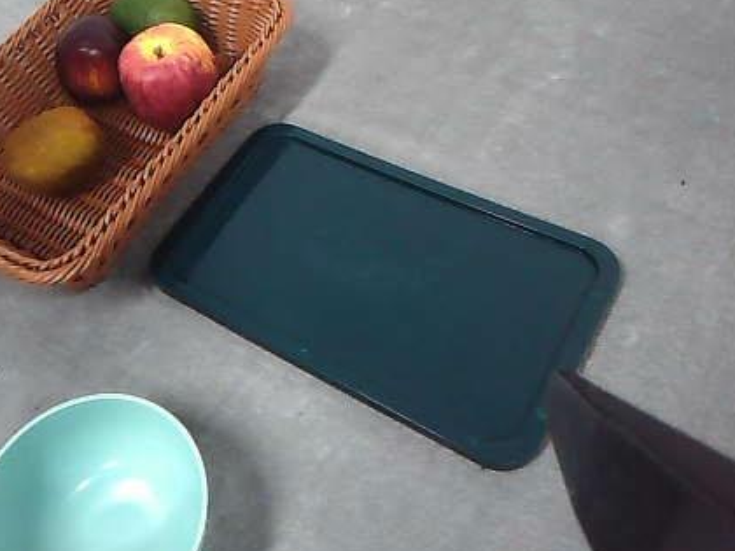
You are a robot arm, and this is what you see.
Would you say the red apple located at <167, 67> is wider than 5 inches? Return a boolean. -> false
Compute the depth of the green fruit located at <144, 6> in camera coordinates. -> 604 millimetres
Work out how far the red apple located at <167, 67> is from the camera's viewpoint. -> 548 millimetres
